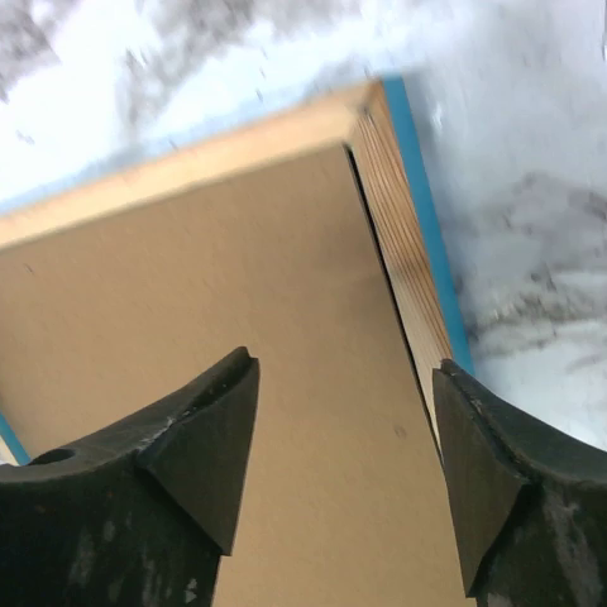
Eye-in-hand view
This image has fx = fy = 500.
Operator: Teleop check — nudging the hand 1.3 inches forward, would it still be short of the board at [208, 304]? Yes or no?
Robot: yes
